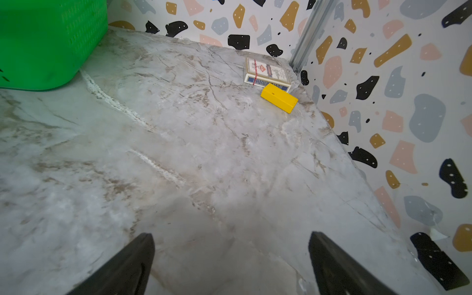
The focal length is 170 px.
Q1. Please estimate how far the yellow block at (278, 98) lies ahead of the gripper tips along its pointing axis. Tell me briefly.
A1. 21.9 cm ahead.

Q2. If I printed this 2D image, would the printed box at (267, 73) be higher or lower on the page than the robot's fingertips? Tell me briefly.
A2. The printed box at (267, 73) is higher in the 2D image.

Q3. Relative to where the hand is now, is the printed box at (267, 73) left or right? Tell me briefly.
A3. Right for the printed box at (267, 73).

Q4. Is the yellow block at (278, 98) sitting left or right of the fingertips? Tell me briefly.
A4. Hmm, right.

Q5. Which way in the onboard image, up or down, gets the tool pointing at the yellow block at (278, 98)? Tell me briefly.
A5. Up, toward the yellow block at (278, 98).

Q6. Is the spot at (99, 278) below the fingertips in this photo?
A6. Yes.

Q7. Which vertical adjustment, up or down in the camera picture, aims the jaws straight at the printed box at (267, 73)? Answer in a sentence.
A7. Shift up.

